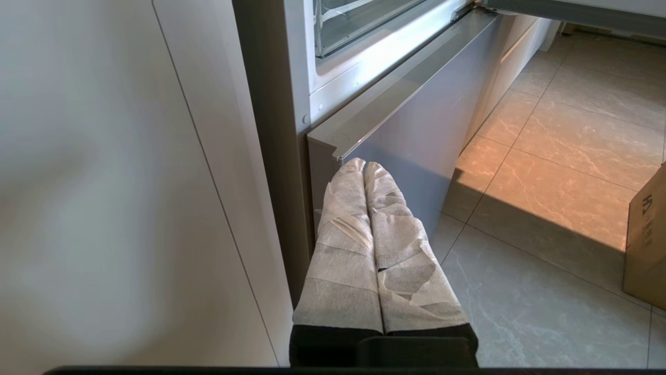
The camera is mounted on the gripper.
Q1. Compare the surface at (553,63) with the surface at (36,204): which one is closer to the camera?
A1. The surface at (36,204).

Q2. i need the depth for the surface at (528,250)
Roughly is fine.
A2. Roughly 122 centimeters.

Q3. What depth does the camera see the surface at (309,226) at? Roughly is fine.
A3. Roughly 50 centimeters.

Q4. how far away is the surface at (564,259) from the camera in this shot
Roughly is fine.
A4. Roughly 119 centimeters.

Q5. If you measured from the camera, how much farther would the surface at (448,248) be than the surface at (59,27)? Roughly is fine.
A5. Roughly 104 centimeters.

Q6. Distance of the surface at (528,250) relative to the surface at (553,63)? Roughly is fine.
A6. Roughly 157 centimeters.

